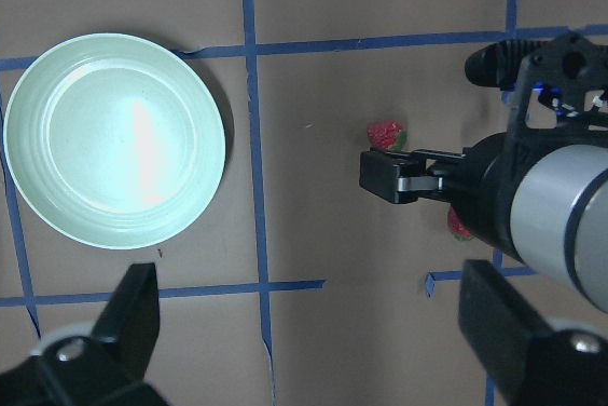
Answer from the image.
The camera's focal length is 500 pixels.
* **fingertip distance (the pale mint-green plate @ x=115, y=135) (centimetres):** 35
